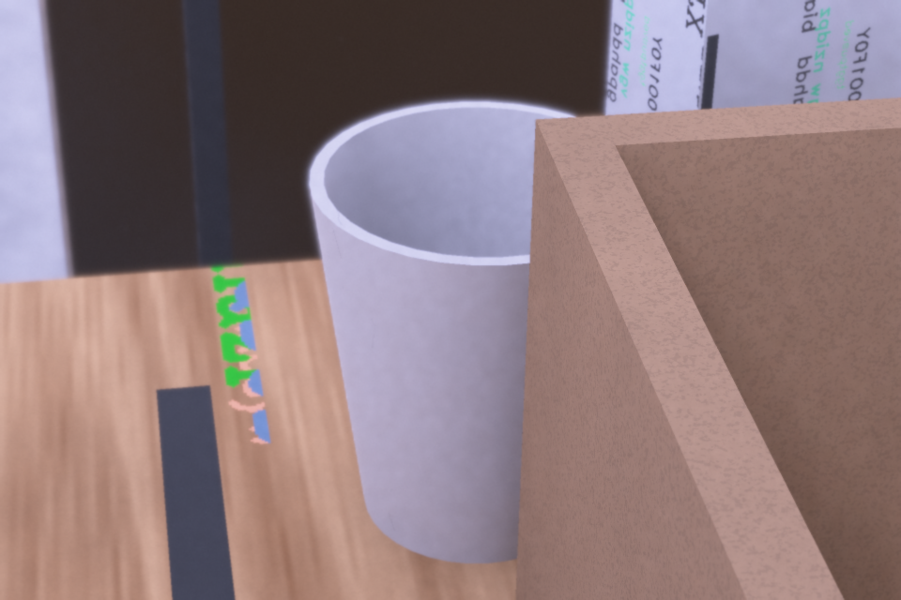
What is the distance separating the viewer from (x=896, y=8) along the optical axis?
45.1cm

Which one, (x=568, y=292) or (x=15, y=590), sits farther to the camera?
(x=15, y=590)

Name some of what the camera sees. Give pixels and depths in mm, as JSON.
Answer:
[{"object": "cup", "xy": [434, 315], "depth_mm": 374}]

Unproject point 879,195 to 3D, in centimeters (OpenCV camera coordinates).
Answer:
(7.4, -1.8, 33.5)

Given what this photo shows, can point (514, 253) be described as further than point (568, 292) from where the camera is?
Yes

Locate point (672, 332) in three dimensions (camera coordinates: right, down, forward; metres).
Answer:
(0.031, 0.005, 0.273)

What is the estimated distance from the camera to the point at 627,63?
0.46 meters

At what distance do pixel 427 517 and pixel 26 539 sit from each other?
88mm

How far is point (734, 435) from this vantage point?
25.2 cm

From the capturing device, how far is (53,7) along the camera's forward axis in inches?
106.33

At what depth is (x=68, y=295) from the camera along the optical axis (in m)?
0.51

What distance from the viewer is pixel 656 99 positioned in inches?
17.75

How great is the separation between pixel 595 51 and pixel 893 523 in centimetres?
226.3

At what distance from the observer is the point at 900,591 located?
38.6 centimetres

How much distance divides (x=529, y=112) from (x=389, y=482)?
85mm

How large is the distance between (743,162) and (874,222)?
2.8cm

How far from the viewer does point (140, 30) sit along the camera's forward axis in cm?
264.0

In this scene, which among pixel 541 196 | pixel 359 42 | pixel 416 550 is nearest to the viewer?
pixel 541 196
